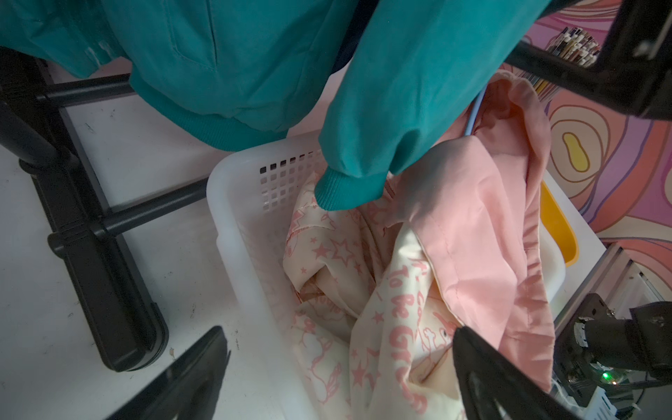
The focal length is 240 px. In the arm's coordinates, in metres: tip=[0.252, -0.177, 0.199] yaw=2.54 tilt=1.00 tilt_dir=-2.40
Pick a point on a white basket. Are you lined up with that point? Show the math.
White basket: pixel (233, 203)
Going straight down, the gripper lands at: (296, 339)
Gap right in the image ≈ -0.060 m
Gap up in the image ≈ 0.096 m
Image right, in the arm's axes = (cos(yaw), sin(yaw)) = (cos(2.54), sin(2.54)) = (-0.824, 0.566)
Image up, in the arm's axes = (-sin(yaw), cos(yaw)) = (-0.566, -0.824)
Move = gap right · image right + gap up · image up = -0.060 · (-0.824, 0.566) + 0.096 · (-0.566, -0.824) = (-0.005, -0.113) m
New position = tip + move = (0.252, -0.177) + (-0.005, -0.113) = (0.247, -0.290) m
Distance to move = √((-0.005)² + (-0.113)²) = 0.113 m
Lined up (within 0.02 m)? 0.113 ≥ 0.02, so no
